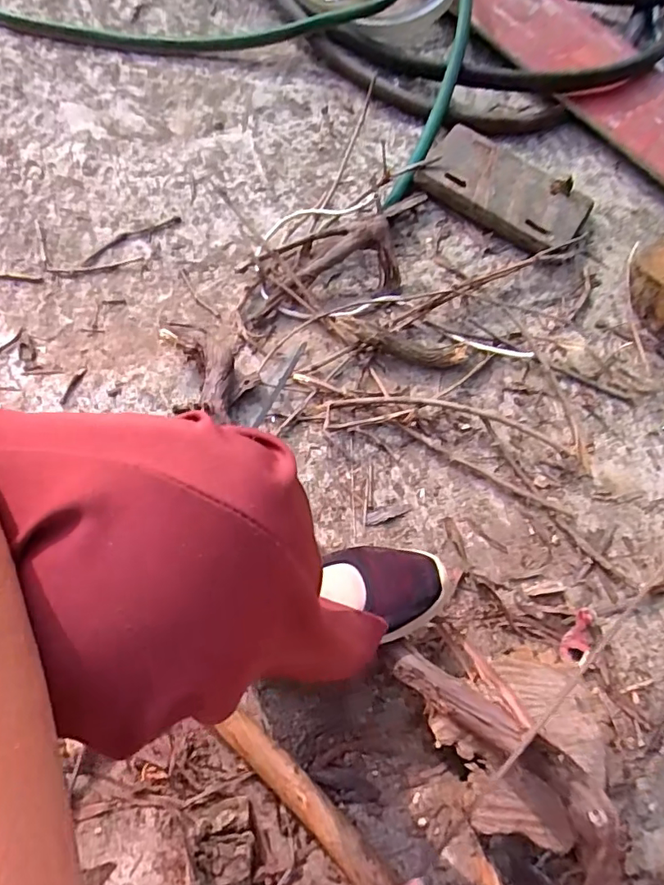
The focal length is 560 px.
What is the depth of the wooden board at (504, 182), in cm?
85.0
